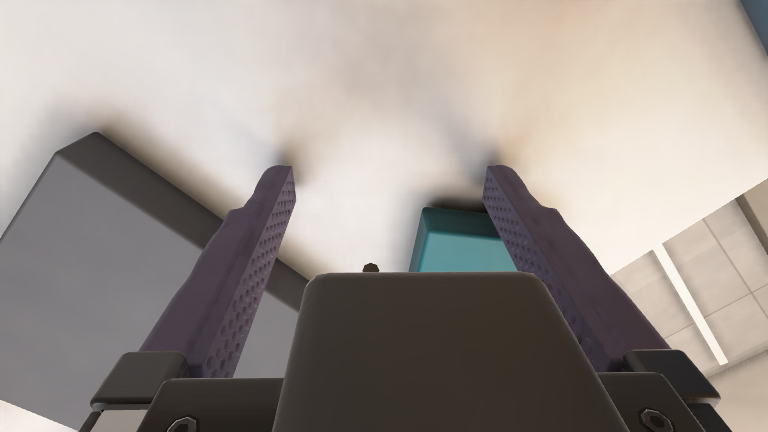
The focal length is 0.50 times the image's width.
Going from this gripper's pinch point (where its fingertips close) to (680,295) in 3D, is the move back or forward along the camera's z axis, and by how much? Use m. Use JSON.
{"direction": "forward", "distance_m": 1.143}

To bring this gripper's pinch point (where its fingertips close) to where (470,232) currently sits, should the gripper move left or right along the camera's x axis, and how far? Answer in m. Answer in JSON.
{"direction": "right", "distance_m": 0.034}

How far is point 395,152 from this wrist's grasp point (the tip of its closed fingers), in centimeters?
1.3

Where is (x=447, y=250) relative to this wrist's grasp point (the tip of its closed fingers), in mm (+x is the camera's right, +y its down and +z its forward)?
(25, 29, 0)

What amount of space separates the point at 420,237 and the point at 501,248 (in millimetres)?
35

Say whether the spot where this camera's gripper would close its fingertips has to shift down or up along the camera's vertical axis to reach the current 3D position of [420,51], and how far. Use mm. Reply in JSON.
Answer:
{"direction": "up", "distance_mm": 48}

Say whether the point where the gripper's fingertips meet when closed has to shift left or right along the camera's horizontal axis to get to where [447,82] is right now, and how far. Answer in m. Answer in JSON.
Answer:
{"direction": "right", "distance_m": 0.022}

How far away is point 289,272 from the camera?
194 millimetres

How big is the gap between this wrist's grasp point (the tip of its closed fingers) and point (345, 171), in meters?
0.021

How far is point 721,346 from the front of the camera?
149.6 cm

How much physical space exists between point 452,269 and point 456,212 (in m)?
0.026

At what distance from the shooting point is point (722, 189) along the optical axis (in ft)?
0.595

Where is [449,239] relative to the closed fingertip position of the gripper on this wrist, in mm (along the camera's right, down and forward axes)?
(25, 24, -3)

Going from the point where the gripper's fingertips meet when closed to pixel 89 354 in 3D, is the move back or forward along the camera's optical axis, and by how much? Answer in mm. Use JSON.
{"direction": "forward", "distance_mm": 23}

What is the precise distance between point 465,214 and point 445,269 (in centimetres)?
2.7

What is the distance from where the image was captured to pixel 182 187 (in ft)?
0.573

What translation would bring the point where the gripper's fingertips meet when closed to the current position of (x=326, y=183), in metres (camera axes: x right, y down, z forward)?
(-0.028, 0.000, 0.007)

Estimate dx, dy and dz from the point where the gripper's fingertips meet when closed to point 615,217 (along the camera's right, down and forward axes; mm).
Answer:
(109, 15, 20)

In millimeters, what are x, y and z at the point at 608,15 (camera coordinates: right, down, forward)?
(82, -73, 143)

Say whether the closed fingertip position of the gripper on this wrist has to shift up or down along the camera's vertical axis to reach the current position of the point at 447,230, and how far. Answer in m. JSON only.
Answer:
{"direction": "down", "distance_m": 0.020}
